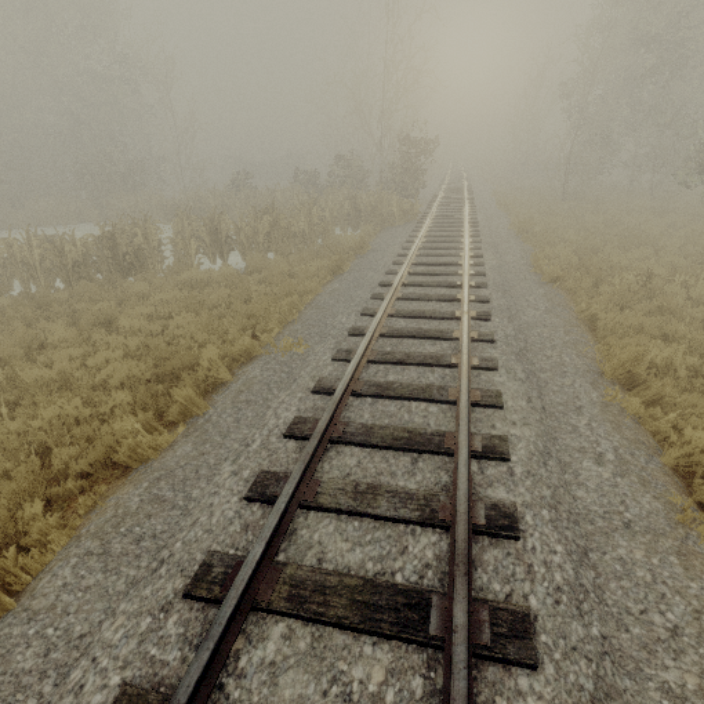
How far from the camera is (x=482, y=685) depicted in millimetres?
2655

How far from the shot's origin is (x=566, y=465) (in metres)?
4.69

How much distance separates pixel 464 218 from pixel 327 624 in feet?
60.1

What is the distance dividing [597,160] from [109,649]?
90.5 feet

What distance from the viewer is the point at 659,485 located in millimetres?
4455

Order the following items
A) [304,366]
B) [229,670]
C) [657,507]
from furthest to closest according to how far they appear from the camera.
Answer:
[304,366], [657,507], [229,670]

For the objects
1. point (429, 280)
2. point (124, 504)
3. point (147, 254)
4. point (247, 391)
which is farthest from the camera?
point (147, 254)

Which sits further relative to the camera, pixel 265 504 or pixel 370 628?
pixel 265 504

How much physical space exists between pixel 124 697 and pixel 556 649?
273 centimetres

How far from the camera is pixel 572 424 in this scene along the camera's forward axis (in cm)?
537

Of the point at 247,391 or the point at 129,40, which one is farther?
the point at 129,40

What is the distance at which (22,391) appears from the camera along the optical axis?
725 centimetres

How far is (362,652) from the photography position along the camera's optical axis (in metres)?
2.87

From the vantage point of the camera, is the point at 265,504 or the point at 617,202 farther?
the point at 617,202

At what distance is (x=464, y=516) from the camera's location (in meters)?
3.60

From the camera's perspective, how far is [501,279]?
10.9 metres

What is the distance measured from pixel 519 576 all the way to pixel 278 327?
6301mm

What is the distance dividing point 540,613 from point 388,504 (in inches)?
56.6

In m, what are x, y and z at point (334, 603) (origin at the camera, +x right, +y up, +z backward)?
(-0.12, -1.81, -3.13)

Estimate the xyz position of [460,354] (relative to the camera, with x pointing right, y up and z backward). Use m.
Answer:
(1.66, -0.04, -6.79)

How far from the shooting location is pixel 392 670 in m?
2.76

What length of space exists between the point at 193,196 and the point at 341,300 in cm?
2055
